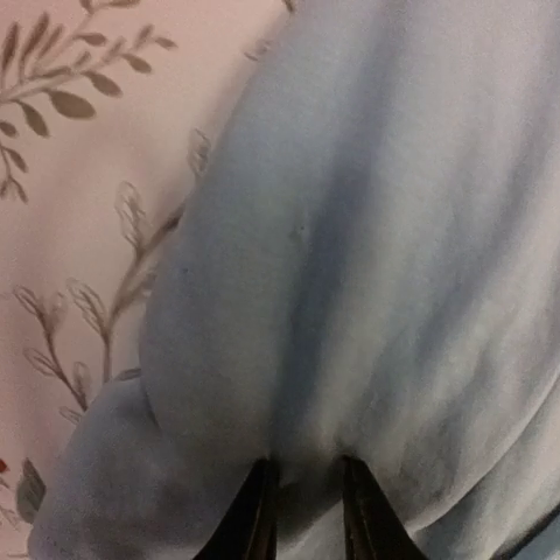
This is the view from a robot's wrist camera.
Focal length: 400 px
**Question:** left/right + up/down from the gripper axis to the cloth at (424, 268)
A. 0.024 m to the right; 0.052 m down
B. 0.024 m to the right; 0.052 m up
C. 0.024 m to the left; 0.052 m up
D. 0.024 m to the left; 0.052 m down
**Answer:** B.

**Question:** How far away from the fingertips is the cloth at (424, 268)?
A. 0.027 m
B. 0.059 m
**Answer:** B.

